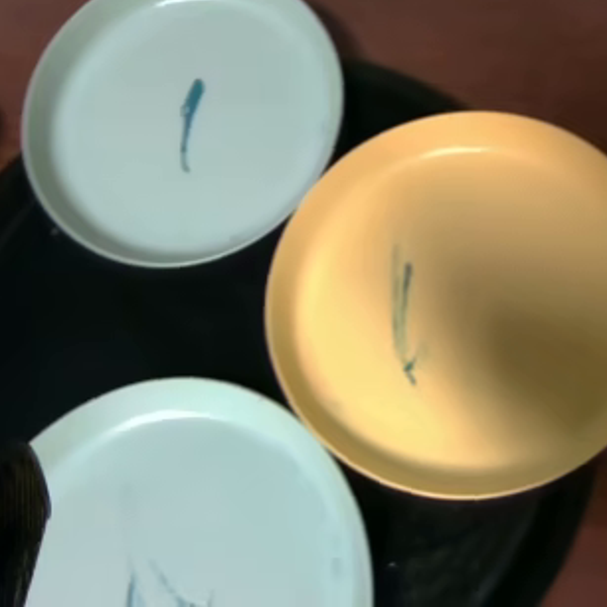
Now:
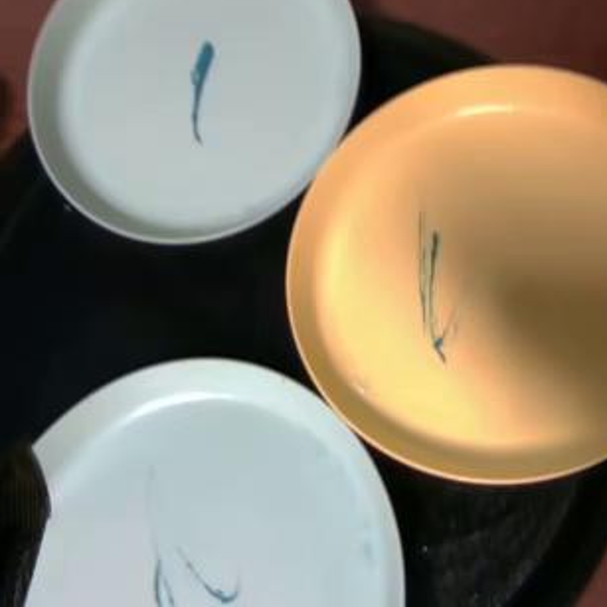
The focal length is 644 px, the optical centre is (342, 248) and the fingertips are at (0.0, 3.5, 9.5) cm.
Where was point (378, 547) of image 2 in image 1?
[348, 563]
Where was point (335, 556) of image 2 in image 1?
[304, 572]
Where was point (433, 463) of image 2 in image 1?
[403, 480]
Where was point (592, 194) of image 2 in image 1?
[554, 233]
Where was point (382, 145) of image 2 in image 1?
[362, 180]
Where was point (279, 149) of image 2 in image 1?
[263, 180]
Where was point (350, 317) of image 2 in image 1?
[326, 341]
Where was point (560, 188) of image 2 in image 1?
[525, 226]
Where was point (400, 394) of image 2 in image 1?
[372, 415]
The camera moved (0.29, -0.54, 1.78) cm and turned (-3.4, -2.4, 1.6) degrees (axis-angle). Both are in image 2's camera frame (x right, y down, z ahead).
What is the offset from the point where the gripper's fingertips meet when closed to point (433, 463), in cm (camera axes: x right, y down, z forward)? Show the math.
Same point in image 1: (403, 480)
Lens distortion: small
Without the rotation = (403, 480) rotated by (3.4, 2.4, -1.6) degrees = (435, 437)
Parallax in y = 437 − 463 = -26 px
Pixels from centre = 437 − 248 = 189 px
Depth = (focal length × move down − pixels from centre × move ahead) ÷ parallax = (644 × (-0.54) − 189 × 1.78) ÷ (-26) = (-347.76 − 336.42) ÷ (-26) = -684.18 ÷ (-26) = 26.3 cm
Right of the camera = (x − centre x) × depth ÷ focal length = (433 − 342) × 26.3 ÷ 644 = 3.7 cm
Down from the camera = (y − centre y) × depth ÷ focal length = (463 − 248) × 26.3 ÷ 644 = 8.8 cm
Offset = (right, down, depth) − fingertips = (3.7, 8.8, 26.3) − (0.0, 3.5, 9.5) = (3.7, 5.3, 16.8) cm
Between the fingers? no
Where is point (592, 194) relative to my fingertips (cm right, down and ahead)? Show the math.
Same point in image 1: (554, 233)
Lens distortion: small
Without the rotation = (554, 233) rotated by (3.4, 2.4, -1.6) degrees = (584, 188)
Parallax in x = 584 − 592 = -8 px, too small to triangulate
Depth ≈ 28.1 cm
Right of the camera = (x − centre x) × depth ÷ focal length = (592 − 342) × 28.1 ÷ 644 = 10.9 cm
Down from the camera = (y − centre y) × depth ÷ focal length = (194 − 248) × 28.1 ÷ 644 = -2.4 cm
Offset = (right, down, depth) − fingertips = (10.9, -2.4, 28.1) − (0.0, 3.5, 9.5) = (10.9, -5.9, 18.6) cm
Between the fingers? no
